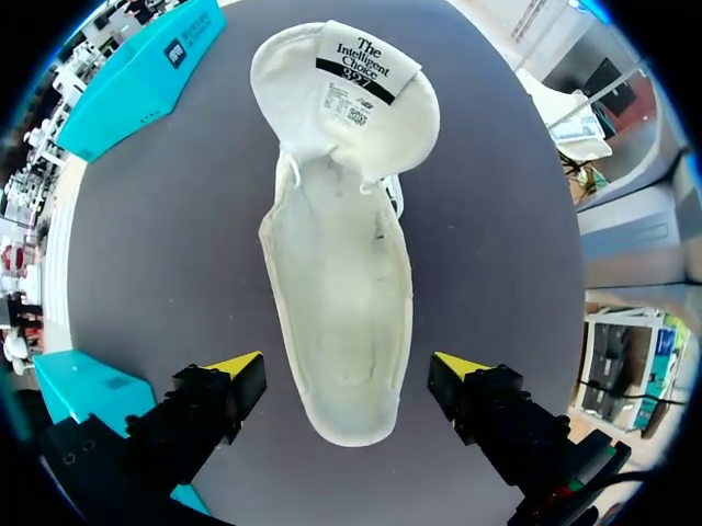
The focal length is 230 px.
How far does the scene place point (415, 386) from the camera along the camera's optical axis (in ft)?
0.675

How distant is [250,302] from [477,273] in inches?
9.11

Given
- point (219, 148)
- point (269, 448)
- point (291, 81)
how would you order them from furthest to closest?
point (219, 148)
point (269, 448)
point (291, 81)

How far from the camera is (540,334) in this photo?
213mm

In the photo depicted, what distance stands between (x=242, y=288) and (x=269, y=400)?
11.8 cm

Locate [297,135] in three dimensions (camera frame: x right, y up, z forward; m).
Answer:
(-0.025, 0.066, 0.100)

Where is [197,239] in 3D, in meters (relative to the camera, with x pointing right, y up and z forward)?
(-0.163, 0.031, 0.212)

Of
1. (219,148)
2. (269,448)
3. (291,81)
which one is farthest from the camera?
(219,148)

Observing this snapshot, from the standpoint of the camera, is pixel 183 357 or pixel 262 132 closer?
pixel 183 357

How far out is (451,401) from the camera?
0.077 meters

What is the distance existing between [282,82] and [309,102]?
1.6 cm

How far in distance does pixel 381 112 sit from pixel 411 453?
30.7 cm

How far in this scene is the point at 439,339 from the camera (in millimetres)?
210

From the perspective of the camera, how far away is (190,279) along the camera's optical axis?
20.8cm

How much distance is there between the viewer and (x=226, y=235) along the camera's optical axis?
213 millimetres

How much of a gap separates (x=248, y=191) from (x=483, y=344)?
29.9 cm

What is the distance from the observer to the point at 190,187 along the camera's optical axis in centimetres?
21.7

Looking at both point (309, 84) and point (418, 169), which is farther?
point (418, 169)

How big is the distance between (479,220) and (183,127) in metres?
0.411

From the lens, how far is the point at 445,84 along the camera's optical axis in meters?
0.239

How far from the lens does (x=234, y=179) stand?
8.61 inches

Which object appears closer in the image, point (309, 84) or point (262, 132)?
point (309, 84)

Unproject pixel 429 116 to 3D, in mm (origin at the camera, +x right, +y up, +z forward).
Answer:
(26, 50, 61)
